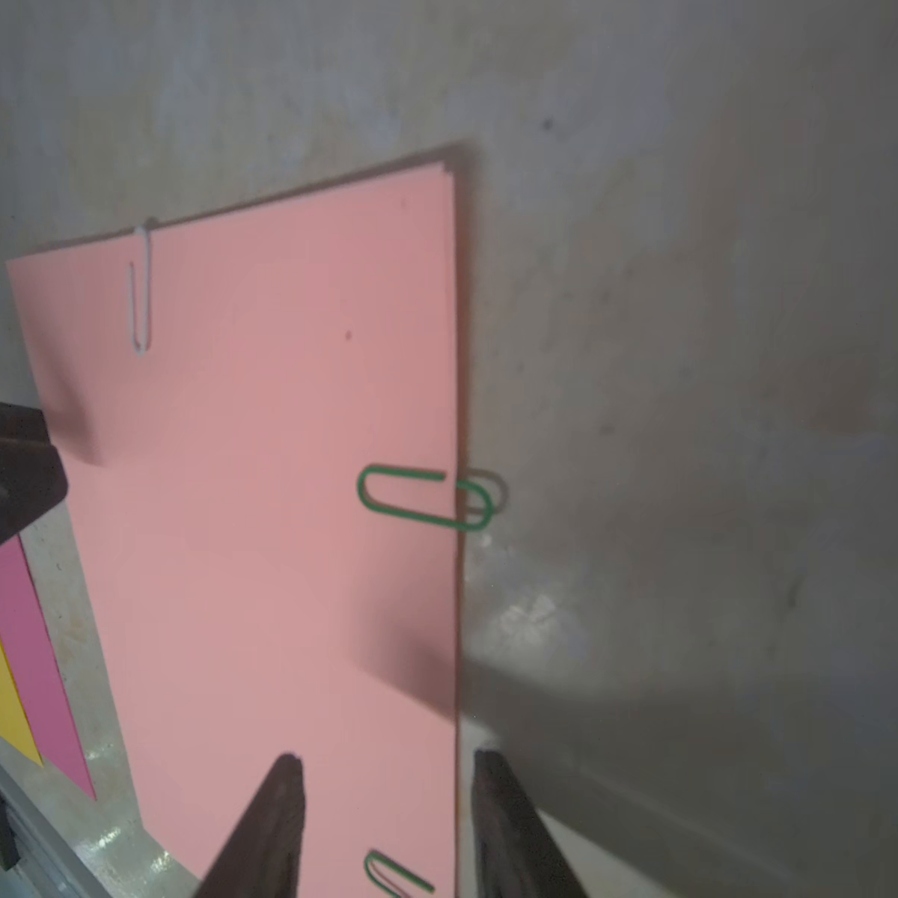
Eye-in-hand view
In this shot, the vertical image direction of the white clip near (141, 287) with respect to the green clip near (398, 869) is up.
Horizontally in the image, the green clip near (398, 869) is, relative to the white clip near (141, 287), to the right.
